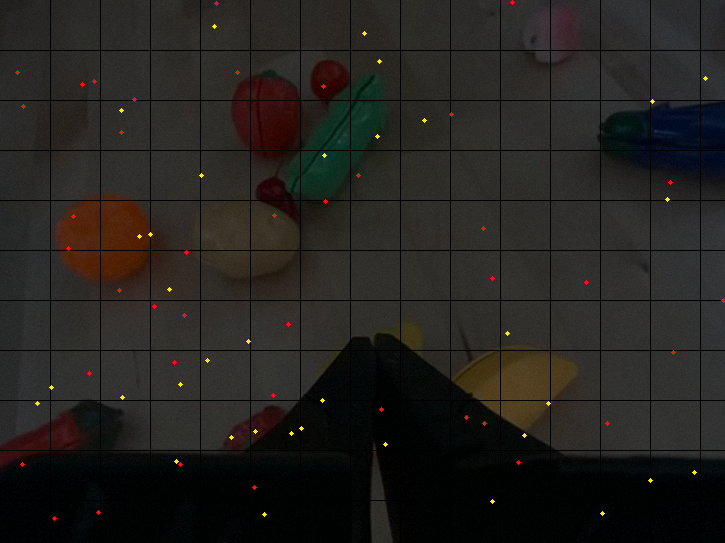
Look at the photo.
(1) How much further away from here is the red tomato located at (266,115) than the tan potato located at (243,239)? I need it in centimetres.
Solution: 4.2 cm.
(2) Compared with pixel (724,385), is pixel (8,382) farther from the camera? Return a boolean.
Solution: True
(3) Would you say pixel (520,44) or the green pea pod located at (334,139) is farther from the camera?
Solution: Pixel (520,44).
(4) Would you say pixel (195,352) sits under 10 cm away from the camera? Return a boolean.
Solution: False
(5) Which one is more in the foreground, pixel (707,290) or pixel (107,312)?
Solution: Pixel (707,290).
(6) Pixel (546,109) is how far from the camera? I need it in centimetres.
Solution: 28.1 cm.
